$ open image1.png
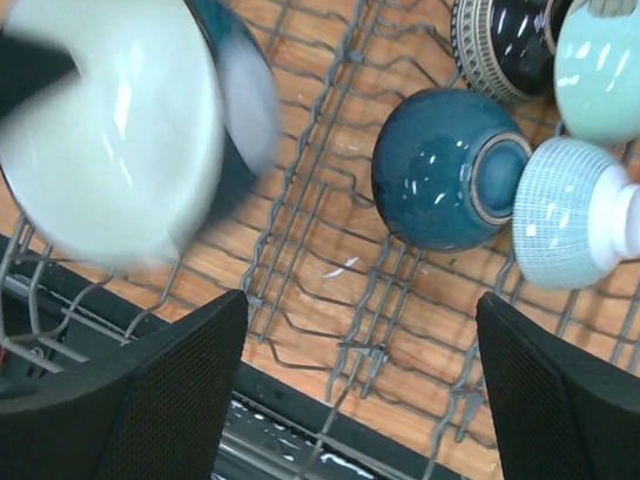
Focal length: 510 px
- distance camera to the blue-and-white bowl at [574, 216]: 32 centimetres
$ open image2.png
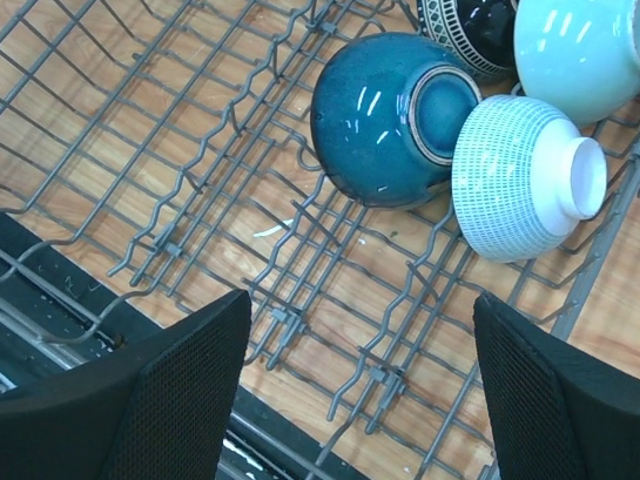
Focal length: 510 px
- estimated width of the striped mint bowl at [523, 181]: 10 centimetres
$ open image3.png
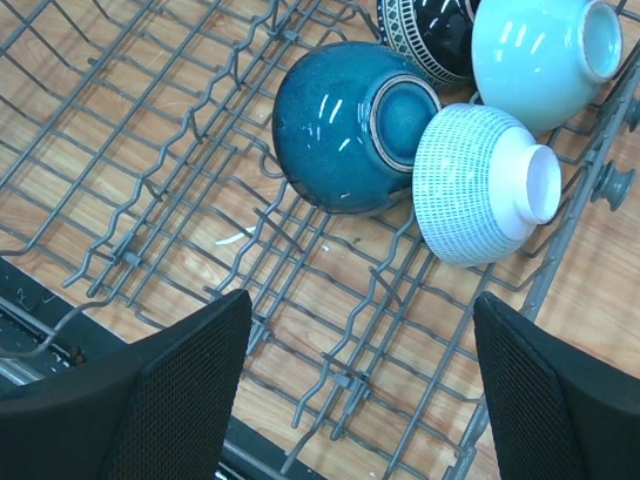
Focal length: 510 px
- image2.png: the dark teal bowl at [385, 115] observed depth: 30 centimetres
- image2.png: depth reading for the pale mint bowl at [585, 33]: 31 centimetres
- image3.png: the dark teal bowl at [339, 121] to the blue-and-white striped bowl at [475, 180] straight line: 9 centimetres
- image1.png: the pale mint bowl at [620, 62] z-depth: 32 centimetres
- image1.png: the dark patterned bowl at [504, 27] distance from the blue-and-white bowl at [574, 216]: 14 centimetres
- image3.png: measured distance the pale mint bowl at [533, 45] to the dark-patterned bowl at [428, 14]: 8 centimetres
